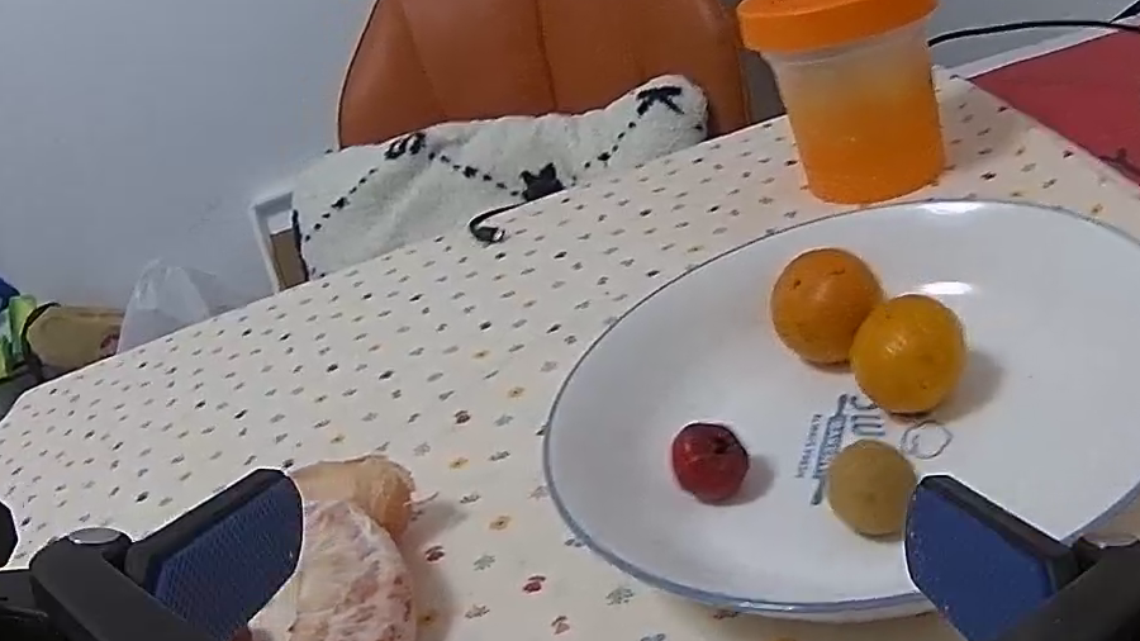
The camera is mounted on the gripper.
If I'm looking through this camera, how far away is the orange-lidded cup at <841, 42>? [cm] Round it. 42 centimeters
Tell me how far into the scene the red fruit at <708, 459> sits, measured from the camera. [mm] 282 millimeters
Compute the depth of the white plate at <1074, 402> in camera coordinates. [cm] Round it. 26 centimeters
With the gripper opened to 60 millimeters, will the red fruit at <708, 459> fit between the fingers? Yes
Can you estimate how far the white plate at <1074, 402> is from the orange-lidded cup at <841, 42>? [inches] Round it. 8 inches
